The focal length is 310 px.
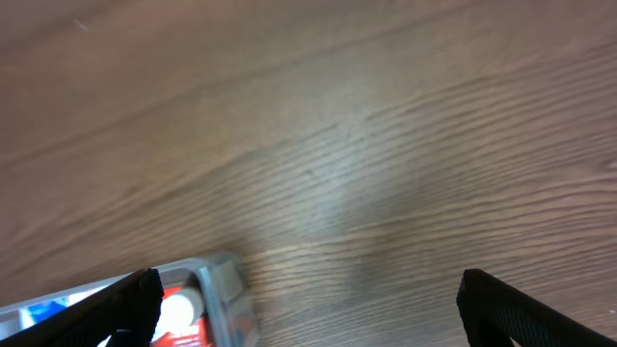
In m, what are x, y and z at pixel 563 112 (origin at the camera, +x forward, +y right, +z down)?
(0.313, 0.261, -0.061)

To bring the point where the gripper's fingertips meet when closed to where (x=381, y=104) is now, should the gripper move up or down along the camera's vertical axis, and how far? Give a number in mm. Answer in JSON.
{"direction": "up", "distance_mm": 110}

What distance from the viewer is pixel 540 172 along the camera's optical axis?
12.39 inches

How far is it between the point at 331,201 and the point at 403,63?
0.568 feet

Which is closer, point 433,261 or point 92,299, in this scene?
point 92,299

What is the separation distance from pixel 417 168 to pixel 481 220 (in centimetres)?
8.3

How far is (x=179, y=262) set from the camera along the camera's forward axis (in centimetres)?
27.6

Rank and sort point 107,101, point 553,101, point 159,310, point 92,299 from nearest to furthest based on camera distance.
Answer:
point 92,299 < point 159,310 < point 553,101 < point 107,101

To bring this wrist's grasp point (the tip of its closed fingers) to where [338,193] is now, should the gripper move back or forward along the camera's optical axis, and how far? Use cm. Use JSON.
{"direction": "forward", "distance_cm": 25.5}

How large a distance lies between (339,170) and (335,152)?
0.020 metres

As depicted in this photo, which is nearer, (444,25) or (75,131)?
(444,25)

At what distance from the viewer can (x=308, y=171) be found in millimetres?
357

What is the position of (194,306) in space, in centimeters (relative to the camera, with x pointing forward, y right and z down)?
(25.7, -9.2, 11.1)

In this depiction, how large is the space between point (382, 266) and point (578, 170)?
21.8 cm

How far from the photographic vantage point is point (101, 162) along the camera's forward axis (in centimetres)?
40.7

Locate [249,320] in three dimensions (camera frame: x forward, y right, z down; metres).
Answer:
(0.341, -0.062, 0.162)

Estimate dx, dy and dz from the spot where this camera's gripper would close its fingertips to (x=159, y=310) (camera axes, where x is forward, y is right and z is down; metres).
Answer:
(0.003, -0.046, 0.009)

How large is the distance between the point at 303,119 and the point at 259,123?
52 mm

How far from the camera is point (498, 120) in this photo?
1.063 ft

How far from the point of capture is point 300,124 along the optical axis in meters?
0.362

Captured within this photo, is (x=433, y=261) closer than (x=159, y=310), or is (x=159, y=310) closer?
(x=159, y=310)

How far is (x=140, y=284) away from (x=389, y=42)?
34.5cm

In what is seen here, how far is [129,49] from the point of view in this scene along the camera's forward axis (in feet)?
1.337

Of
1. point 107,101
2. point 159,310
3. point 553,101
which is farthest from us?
point 107,101

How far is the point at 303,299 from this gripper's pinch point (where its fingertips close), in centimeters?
27.9

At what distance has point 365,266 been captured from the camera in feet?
1.119

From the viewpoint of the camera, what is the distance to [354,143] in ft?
1.147
